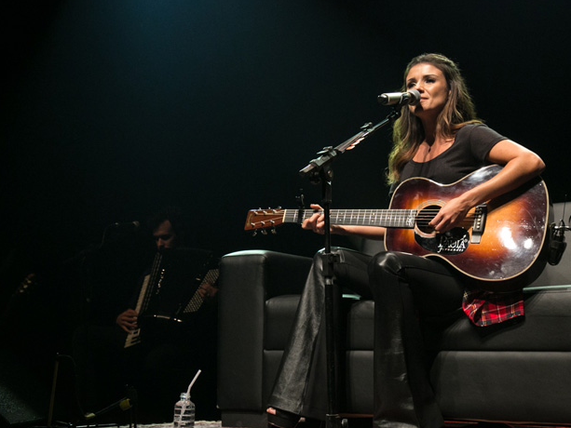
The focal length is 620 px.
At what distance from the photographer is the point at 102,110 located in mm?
4718

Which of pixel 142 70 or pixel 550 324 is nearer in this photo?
pixel 550 324

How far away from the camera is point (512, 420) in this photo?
196cm

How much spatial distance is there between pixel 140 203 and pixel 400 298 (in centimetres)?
333

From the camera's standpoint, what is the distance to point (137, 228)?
3581mm

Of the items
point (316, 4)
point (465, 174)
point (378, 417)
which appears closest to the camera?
point (378, 417)

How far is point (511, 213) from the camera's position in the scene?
6.86ft

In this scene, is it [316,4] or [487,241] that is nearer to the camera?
[487,241]

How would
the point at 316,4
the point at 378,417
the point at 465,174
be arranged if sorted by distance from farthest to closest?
the point at 316,4 > the point at 465,174 > the point at 378,417

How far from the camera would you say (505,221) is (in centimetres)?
209

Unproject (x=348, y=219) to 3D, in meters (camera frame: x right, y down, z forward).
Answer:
(0.25, 0.02, 2.50)

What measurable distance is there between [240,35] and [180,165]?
111cm

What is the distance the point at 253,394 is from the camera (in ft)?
8.05

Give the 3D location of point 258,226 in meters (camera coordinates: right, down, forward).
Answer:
(-0.12, 0.06, 2.76)

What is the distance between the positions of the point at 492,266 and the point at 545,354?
1.04 ft

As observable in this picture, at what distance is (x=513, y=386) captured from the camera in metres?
1.97

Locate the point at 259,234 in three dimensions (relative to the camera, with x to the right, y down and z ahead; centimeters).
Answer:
(-19, 15, 461)

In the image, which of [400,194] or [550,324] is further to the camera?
[400,194]

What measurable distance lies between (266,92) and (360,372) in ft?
8.83

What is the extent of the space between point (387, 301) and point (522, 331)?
438 millimetres

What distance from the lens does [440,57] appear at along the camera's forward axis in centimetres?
259

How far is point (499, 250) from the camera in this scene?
206 cm

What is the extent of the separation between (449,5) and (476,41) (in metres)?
0.30
